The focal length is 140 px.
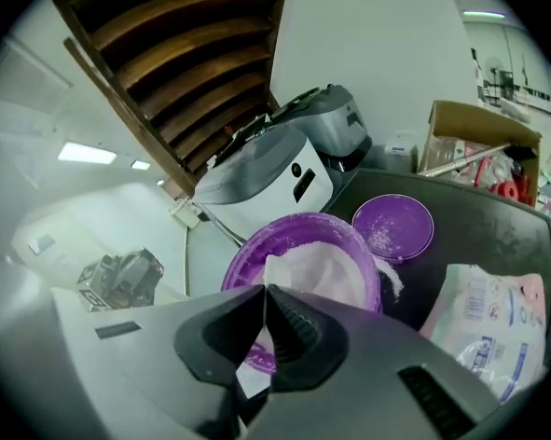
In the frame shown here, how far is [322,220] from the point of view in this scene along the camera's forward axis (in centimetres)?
15.7

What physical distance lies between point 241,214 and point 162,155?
4.198ft

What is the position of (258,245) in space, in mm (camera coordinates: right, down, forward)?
(-24, 36, 196)

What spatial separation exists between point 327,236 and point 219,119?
5.308 ft

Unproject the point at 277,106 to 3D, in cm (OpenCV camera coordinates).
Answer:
(3.4, -138.0, 143.8)

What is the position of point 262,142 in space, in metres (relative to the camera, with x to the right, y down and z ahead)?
(-0.040, -0.248, 0.412)

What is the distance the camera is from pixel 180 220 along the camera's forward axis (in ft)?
11.52

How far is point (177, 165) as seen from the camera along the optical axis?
1160 mm

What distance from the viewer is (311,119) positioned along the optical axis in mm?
684

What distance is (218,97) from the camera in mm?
961

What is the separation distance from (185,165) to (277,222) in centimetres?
151.8

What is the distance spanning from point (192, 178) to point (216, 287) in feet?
4.39

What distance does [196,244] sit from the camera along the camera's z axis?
8.995 ft

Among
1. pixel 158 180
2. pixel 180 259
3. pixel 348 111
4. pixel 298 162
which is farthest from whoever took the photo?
pixel 158 180

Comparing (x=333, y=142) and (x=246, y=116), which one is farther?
(x=246, y=116)

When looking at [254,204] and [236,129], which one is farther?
[236,129]

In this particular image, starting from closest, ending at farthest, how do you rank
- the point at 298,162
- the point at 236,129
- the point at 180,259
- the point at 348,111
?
the point at 298,162 < the point at 348,111 < the point at 236,129 < the point at 180,259

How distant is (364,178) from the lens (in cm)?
38.7

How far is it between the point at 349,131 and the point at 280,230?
0.92 meters

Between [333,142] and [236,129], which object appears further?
[236,129]

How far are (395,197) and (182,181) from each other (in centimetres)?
159.5

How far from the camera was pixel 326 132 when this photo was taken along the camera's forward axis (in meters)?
0.72

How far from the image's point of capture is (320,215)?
15.7 cm
